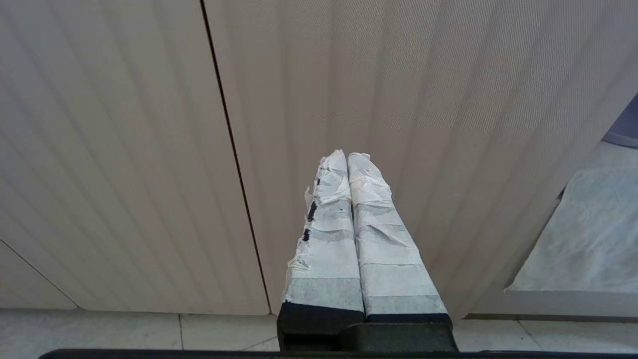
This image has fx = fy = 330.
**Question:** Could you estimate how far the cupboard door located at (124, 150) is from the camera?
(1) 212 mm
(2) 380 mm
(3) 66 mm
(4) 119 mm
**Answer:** 2

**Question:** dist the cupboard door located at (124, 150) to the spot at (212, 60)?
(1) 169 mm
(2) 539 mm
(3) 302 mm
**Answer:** 1

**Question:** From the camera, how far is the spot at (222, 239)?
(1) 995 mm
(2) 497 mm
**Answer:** 2

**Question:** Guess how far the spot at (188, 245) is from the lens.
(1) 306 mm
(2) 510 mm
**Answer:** 2

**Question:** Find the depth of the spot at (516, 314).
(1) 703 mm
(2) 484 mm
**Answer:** 1

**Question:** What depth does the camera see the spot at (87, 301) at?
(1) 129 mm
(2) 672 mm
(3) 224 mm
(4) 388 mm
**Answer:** 2

